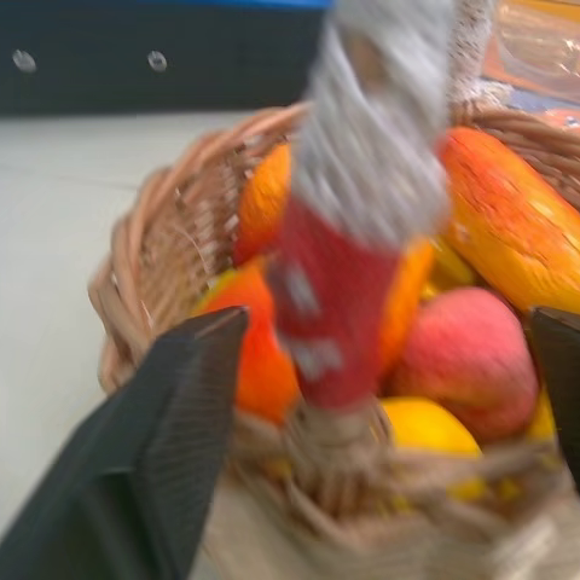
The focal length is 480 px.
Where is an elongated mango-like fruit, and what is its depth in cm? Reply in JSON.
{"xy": [531, 244], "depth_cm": 18.3}
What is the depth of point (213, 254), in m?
0.204
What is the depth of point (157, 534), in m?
0.061
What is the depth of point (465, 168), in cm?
20.3
